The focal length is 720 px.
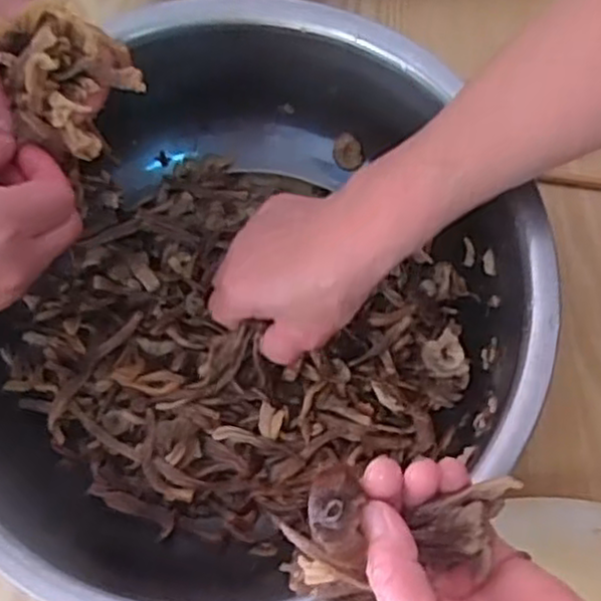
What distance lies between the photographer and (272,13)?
458 millimetres

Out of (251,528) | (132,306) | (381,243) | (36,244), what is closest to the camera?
(36,244)

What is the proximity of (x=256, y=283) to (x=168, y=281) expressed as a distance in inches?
4.51

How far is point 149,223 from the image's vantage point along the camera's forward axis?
0.53m

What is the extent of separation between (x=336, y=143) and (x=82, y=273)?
0.656ft

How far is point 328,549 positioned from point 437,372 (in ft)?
0.61

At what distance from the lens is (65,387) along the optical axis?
478mm

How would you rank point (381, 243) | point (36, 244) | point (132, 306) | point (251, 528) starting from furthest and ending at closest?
point (132, 306) > point (251, 528) > point (381, 243) > point (36, 244)

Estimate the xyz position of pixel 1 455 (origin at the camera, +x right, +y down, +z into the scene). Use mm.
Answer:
(-199, 104, 469)

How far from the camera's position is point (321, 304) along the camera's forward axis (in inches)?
15.85

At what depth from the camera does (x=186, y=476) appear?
1.509 ft

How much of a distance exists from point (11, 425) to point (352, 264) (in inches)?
10.24

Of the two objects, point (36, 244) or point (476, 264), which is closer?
point (36, 244)

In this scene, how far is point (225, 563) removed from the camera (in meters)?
0.43

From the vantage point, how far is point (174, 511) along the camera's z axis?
1.517 feet

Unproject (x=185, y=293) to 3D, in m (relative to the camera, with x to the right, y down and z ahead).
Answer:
(-0.081, -0.004, 0.503)

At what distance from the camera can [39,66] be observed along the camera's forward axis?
34.6 centimetres

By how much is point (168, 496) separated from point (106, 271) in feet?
0.54

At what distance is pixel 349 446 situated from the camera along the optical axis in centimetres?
46.8

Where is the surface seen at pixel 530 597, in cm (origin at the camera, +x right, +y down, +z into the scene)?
(9.7, 12.6, 29.9)

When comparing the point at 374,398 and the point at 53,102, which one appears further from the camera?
the point at 374,398

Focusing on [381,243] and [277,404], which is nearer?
[381,243]
